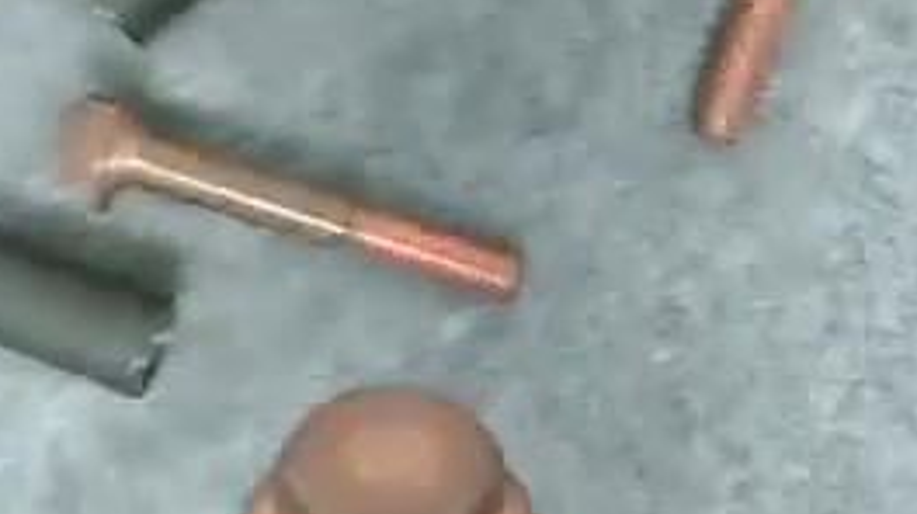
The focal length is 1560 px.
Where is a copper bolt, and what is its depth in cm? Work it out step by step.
Pixel: (109, 154)
Edge pixels: (61, 134), (511, 298)
Span in the image = √((511 - 61)² + (298 - 134)²) = 479 px
Real span ≈ 7.5 cm
Depth = focal length × real span / span in the image = 1560 × 7.5 / 479 = 24.4 cm
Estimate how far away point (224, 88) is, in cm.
25.5
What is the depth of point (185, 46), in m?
0.254
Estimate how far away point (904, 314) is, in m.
0.259
